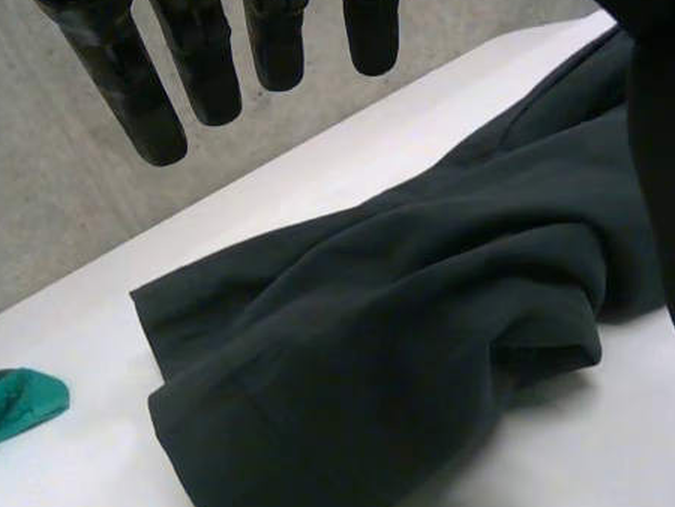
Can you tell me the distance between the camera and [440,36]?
2.944ft

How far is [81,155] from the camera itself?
2.183 ft

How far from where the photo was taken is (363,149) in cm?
63.6

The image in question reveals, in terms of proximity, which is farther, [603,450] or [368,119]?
[368,119]

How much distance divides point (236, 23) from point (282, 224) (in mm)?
332

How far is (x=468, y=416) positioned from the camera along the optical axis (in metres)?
0.184

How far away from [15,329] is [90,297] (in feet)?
0.251

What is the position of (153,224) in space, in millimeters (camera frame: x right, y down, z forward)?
(-214, -33, 715)

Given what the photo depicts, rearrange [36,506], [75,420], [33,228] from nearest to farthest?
[36,506] → [75,420] → [33,228]

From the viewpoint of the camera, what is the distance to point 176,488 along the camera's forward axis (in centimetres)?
26.0

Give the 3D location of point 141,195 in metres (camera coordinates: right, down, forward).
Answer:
(-0.223, -0.065, 0.704)

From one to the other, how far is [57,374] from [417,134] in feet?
1.280

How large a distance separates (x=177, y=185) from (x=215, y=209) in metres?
0.087

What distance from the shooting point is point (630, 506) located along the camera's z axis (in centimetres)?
16.6

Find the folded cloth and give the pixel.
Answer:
(389,378)

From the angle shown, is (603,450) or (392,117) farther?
(392,117)

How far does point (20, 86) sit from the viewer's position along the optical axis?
24.69 inches

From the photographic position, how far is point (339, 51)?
31.88 inches
